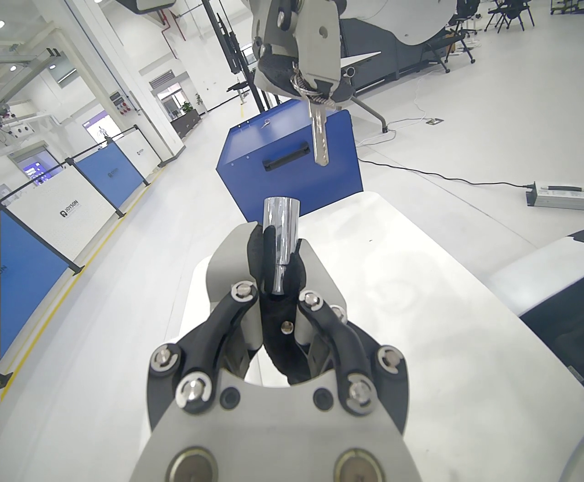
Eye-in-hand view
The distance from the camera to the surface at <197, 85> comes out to 5.92 m.
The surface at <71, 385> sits 1.35 m from the camera.
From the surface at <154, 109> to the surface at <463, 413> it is 6.80 m.
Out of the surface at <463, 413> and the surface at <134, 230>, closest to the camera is the surface at <463, 413>.
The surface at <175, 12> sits 4.82 m from the camera.
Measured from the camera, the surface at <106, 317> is 1.77 m away.
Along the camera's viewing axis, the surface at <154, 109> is 5.10 m out.
